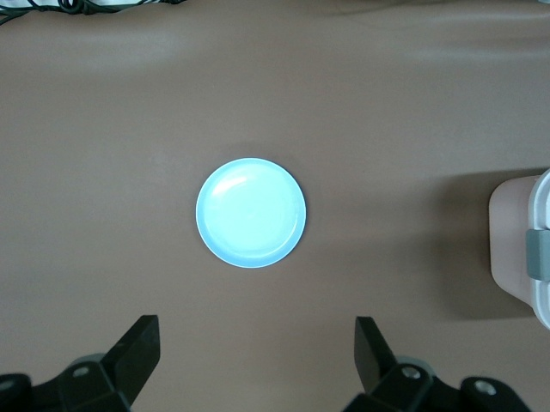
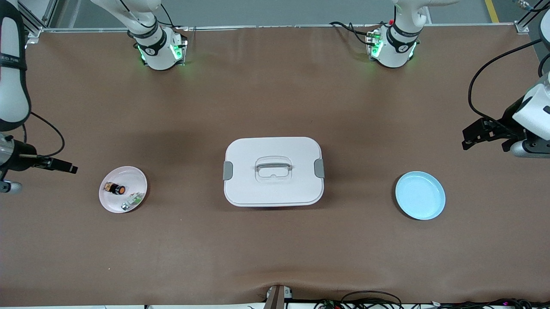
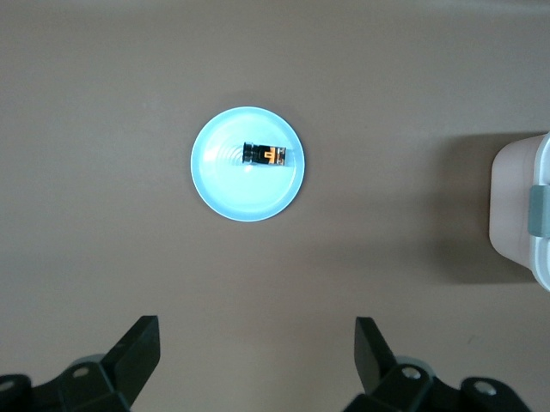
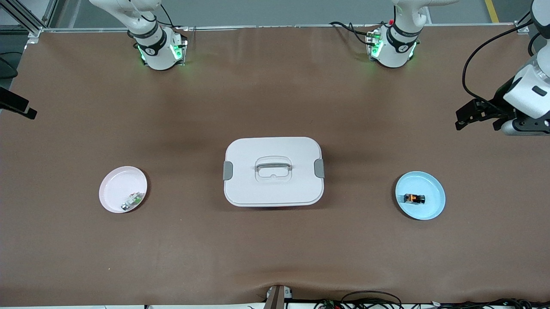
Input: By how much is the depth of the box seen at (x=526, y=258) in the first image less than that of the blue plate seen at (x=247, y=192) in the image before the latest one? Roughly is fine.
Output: 5 inches
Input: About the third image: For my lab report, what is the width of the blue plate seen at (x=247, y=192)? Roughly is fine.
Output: ~7 inches
